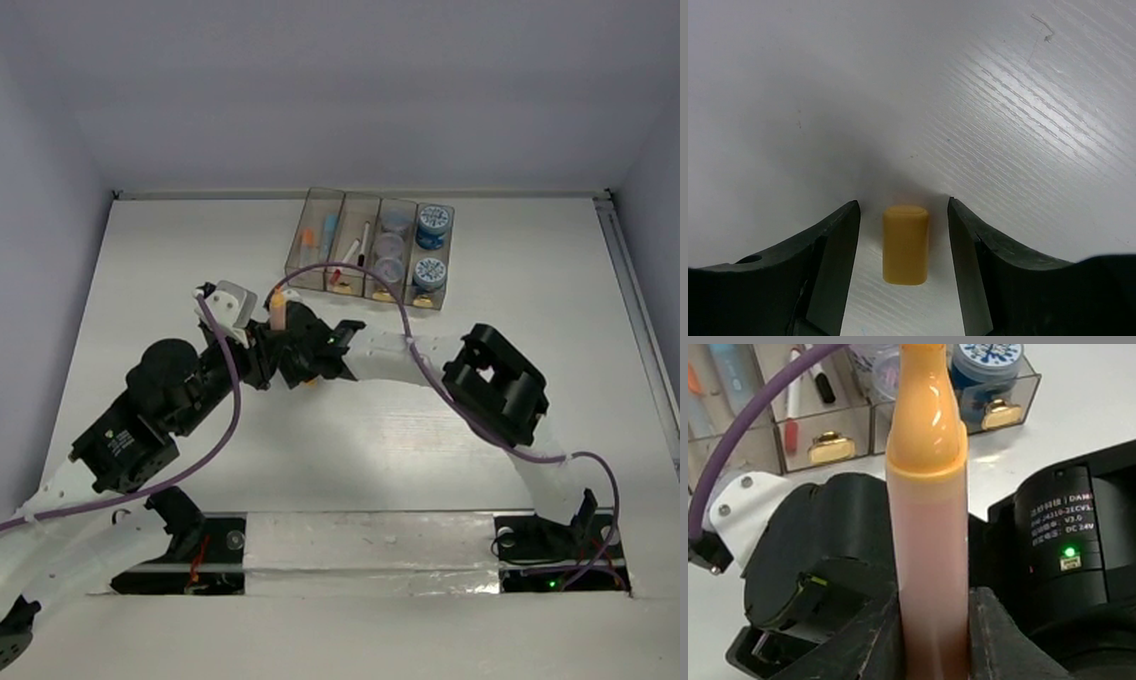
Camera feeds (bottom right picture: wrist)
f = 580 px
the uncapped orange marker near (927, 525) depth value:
101 mm
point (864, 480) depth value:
218 mm
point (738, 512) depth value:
288 mm
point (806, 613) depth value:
208 mm
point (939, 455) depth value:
95 mm
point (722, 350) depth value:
567 mm
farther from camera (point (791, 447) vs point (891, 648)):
point (791, 447)
